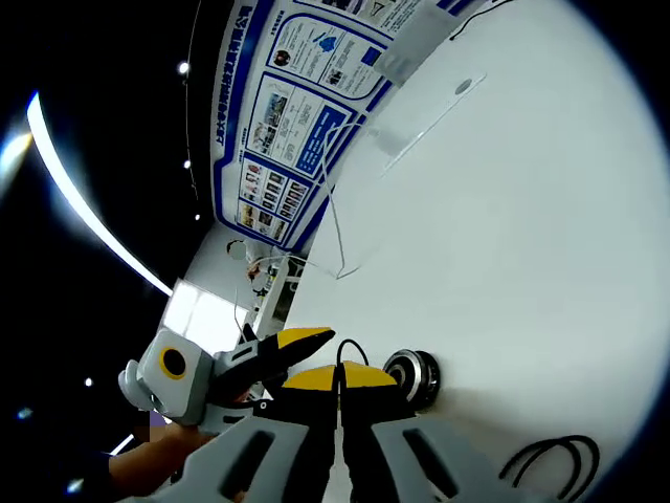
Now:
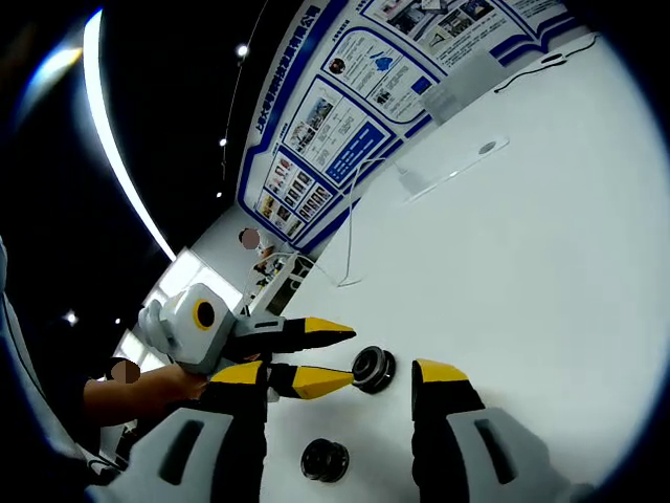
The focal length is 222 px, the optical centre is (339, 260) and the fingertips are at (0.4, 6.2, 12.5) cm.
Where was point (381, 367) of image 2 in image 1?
[423, 375]
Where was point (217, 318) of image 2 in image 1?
[189, 362]
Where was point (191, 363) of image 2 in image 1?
[176, 416]
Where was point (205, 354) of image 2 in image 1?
[187, 405]
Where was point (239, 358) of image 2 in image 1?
[228, 401]
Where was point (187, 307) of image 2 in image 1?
[154, 361]
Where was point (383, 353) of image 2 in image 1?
[419, 356]
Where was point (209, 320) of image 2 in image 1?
[181, 367]
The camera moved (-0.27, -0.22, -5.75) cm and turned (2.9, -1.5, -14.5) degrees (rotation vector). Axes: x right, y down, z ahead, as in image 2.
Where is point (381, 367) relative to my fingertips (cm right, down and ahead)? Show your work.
In image 1: (423, 375)
Lens distortion: too large to triangulate
Depth ≈ 16.4 cm
Right of the camera ≈ 3.5 cm
Down from the camera ≈ 8.7 cm
From the fingertips = (right, down, depth) − fingertips = (3.5, 8.7, 16.4) − (0.4, 6.2, 12.5) = (3.1, 2.5, 3.9) cm
Between the fingers? no
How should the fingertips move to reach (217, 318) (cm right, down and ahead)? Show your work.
In image 1: (189, 362)
Lens distortion: too large to triangulate
Depth ≈ 18.1 cm
Right of the camera ≈ -11.5 cm
Down from the camera ≈ 5.4 cm
From the fingertips = (right, down, depth) − fingertips = (-11.5, 5.4, 18.1) − (0.4, 6.2, 12.5) = (-11.9, -0.8, 5.6) cm
Between the fingers? no
